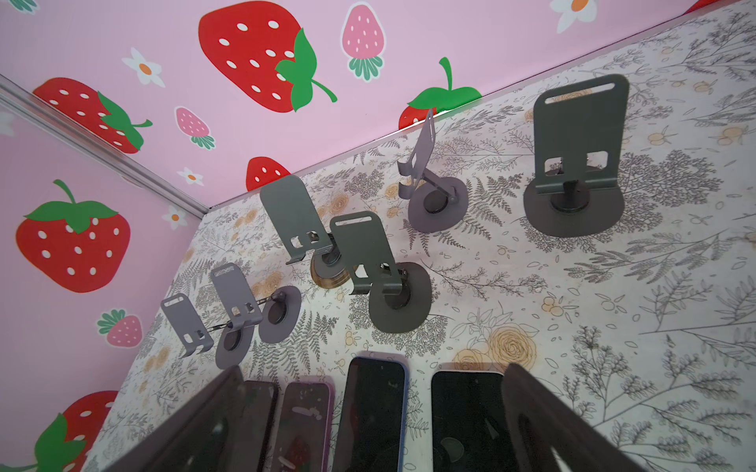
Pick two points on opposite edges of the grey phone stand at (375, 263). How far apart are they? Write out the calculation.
Actual size ~ 14.6 cm
Opposite edges: (340, 215), (420, 325)
Apparent size = sqrt((420 - 340)**2 + (325 - 215)**2) = 136 px
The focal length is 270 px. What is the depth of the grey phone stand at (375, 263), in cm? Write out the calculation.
Distance = focal length * actual size / apparent size = 270 * 14.6 / 136 = 29.0 cm
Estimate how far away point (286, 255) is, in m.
0.470
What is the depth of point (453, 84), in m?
0.436
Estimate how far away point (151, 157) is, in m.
0.649
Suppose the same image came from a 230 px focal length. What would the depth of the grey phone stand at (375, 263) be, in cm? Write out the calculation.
Distance = focal length * actual size / apparent size = 230 * 14.6 / 136 = 24.7 cm
